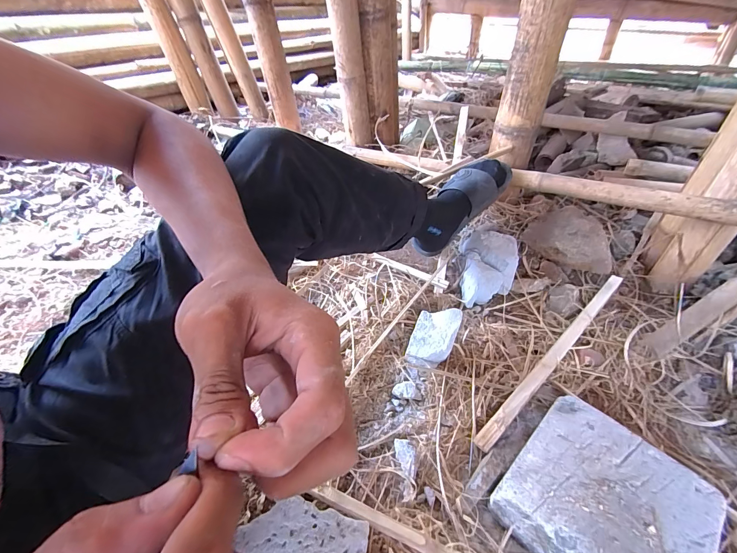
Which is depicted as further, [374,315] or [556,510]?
[374,315]

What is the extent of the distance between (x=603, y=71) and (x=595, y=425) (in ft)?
7.960

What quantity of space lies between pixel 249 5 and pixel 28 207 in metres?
0.956

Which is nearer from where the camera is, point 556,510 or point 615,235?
point 556,510

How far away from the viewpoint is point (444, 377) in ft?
2.015

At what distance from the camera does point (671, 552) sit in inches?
14.97

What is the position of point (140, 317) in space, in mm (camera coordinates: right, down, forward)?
(-221, 40, 329)

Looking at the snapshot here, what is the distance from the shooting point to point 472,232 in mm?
903

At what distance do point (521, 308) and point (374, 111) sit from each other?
29.25 inches

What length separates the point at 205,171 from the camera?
11.22 inches

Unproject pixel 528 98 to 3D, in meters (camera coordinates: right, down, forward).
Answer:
(0.372, -0.412, 0.796)

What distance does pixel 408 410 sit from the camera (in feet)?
1.918

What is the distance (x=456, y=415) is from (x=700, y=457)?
385mm

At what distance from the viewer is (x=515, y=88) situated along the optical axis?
31.27 inches

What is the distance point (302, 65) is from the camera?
7.256 feet

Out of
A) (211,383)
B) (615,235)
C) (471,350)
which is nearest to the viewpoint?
(211,383)

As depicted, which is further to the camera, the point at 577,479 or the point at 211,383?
the point at 577,479

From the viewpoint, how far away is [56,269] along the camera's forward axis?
79.9 centimetres

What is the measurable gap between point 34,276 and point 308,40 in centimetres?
213.4

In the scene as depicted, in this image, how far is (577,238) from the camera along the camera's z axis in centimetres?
78.9

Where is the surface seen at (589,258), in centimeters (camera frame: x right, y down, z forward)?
(49.8, -3.9, 77.2)

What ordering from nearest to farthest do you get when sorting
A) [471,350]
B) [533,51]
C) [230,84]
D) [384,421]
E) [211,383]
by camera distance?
[211,383], [384,421], [471,350], [533,51], [230,84]

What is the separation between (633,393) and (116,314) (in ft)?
2.565
